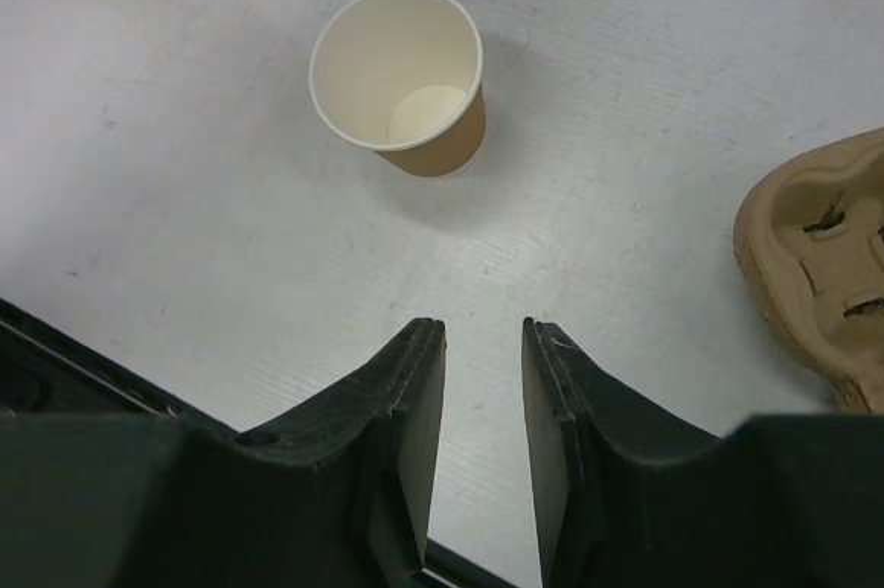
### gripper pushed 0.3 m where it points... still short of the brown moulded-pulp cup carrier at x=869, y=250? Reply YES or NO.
NO

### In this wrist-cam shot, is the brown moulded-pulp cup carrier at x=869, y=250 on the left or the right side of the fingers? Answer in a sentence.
Relative to the end effector, the brown moulded-pulp cup carrier at x=869, y=250 falls on the right.

